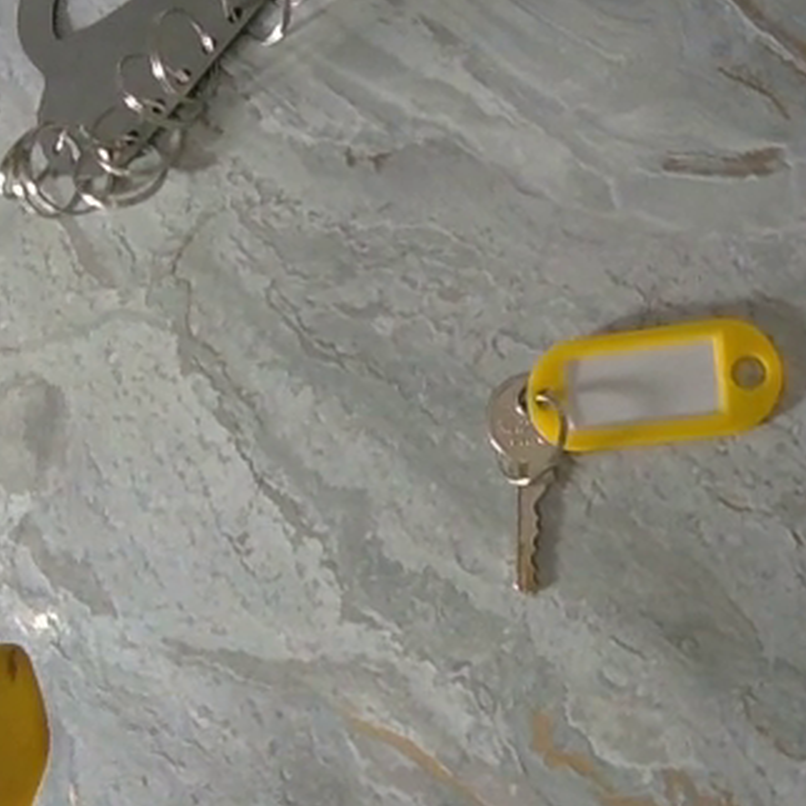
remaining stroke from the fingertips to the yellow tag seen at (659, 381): 9 centimetres
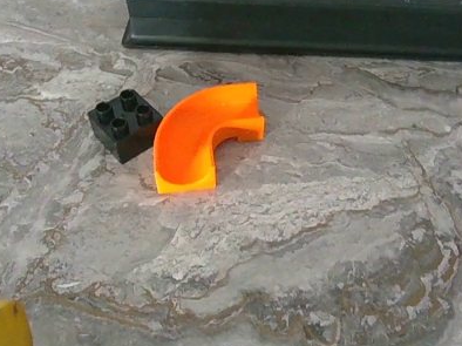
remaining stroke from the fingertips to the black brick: 16 centimetres
